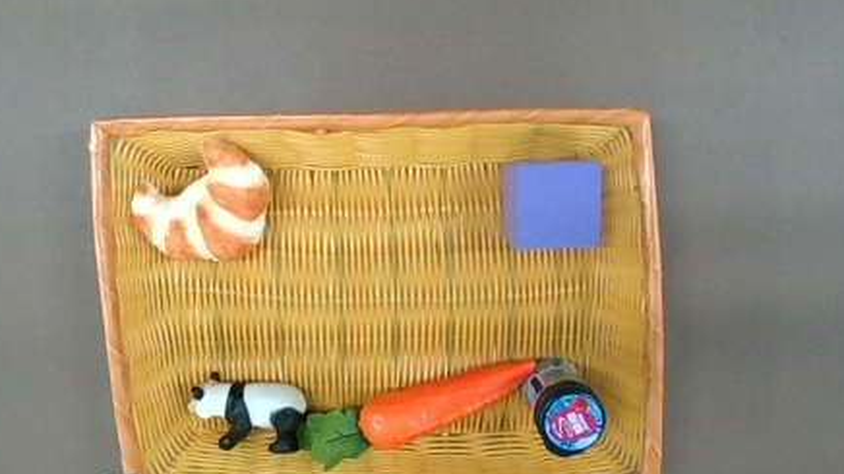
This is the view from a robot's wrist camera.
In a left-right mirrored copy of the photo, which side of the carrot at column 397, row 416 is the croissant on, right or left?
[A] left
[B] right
B
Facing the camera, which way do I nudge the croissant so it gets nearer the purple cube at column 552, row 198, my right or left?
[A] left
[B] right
A
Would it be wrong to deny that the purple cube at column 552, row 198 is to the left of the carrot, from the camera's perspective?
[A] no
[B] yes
A
